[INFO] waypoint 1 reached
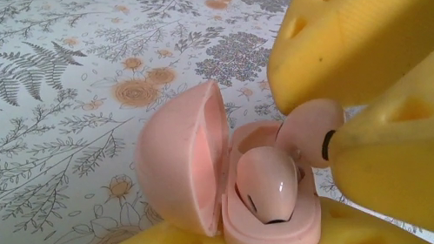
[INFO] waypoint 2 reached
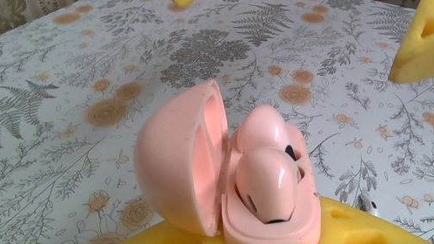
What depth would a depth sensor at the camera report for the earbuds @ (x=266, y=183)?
Roughly 6.5 cm.
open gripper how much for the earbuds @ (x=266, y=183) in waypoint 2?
Roughly 1.3 cm.
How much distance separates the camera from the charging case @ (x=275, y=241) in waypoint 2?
Roughly 6.1 cm.
